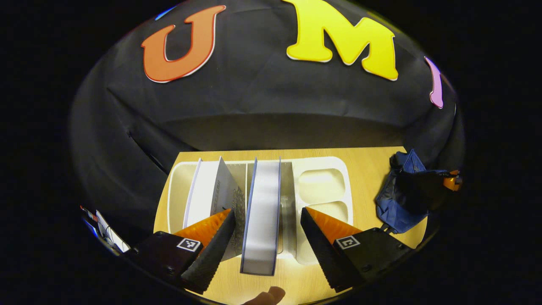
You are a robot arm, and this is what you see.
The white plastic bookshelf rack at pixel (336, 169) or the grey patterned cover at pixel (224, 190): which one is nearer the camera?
It looks like the grey patterned cover is nearer.
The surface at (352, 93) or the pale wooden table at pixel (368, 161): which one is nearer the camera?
It looks like the surface at (352, 93) is nearer.
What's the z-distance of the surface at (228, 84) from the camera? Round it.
Around 29 cm.
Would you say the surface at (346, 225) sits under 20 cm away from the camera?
Yes
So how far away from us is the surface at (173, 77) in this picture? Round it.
It's roughly 25 cm from the lens.
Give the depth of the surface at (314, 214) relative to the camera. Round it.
12 cm from the camera.
